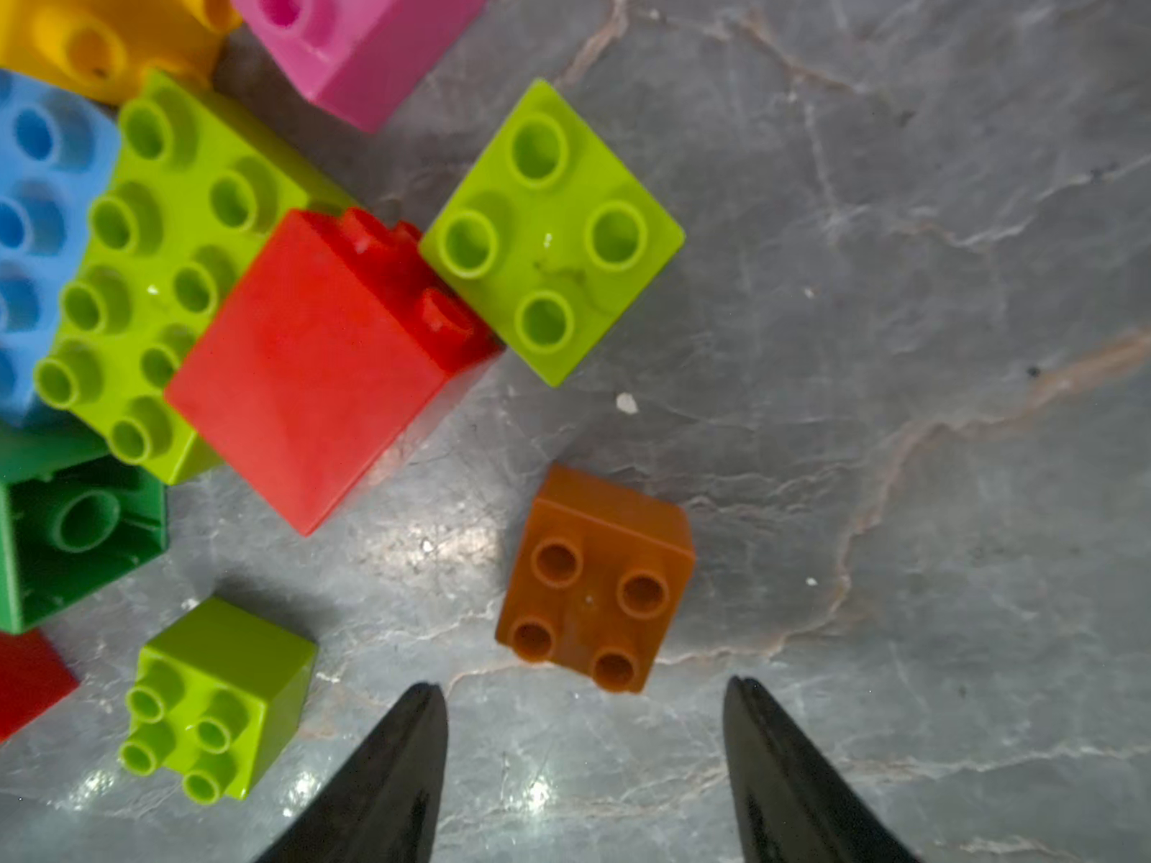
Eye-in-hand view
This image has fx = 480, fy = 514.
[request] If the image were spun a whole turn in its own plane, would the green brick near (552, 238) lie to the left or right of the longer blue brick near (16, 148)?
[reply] Right
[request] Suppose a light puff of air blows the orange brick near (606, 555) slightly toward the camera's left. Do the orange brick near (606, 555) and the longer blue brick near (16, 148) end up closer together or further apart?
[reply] Closer together
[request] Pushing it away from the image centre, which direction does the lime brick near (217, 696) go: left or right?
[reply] Left
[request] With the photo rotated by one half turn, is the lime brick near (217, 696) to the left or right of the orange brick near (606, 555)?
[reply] Right
